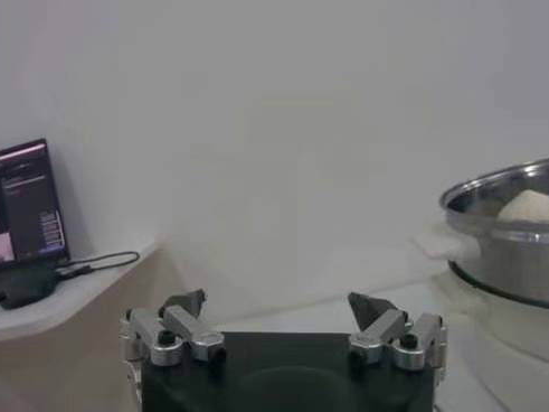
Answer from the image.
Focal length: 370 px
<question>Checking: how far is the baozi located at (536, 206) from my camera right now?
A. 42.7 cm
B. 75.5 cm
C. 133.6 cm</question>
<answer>A</answer>
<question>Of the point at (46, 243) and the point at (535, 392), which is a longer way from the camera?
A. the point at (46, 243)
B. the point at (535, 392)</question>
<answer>A</answer>
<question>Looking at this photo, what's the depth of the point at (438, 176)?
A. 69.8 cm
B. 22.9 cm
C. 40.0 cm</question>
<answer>A</answer>
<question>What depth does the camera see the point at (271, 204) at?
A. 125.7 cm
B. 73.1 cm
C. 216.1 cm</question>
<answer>B</answer>
